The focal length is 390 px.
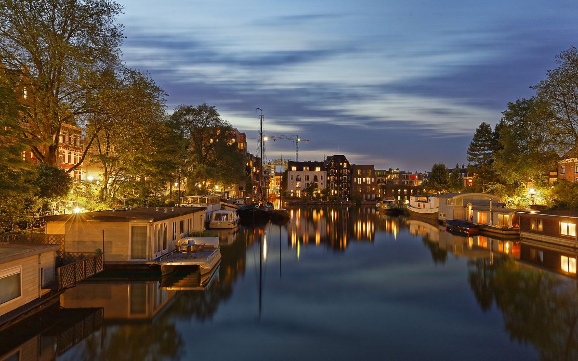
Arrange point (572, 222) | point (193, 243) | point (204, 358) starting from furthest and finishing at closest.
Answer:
point (572, 222) > point (193, 243) > point (204, 358)

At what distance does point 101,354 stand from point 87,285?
30.2 feet

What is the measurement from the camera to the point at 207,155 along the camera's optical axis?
70.0 m

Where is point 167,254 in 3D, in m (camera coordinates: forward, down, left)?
(26.03, 4.97, 8.14)

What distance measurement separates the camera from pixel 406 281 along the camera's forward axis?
26.5m

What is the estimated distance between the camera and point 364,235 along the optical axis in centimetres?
5247

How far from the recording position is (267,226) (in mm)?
61000

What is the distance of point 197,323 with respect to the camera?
17.4 m

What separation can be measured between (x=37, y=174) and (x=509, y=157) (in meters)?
60.6

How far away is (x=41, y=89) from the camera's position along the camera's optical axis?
26.3 metres

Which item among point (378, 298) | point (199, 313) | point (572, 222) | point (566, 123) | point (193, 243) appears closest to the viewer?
point (199, 313)

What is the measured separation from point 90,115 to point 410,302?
90.4 ft

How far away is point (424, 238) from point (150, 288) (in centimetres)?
3644

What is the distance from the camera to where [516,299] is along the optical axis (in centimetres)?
2153

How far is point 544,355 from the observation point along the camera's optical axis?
46.6 ft

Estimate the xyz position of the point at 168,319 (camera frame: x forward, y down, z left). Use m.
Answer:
(17.48, 6.27, 5.42)

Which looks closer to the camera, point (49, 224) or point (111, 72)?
point (49, 224)

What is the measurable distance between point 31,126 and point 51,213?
698cm

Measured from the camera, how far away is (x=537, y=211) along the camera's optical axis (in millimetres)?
41906

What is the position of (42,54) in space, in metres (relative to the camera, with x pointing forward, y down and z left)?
(26.38, -8.61, 16.81)

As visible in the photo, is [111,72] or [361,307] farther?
[111,72]

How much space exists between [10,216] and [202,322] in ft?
50.4

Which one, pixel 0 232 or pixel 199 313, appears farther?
pixel 0 232
